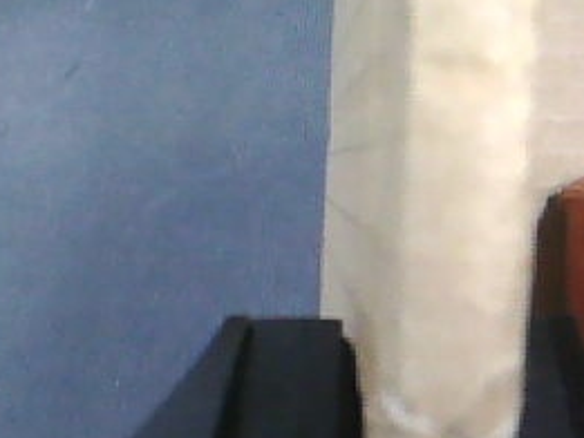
pixel (135, 287) depth (from camera) - 61.3 centimetres
range to pixel (79, 336) - 59.2 centimetres
closer: pixel (345, 316) or pixel (54, 18) - pixel (345, 316)
camera-to-pixel (278, 233) distance - 63.9 centimetres
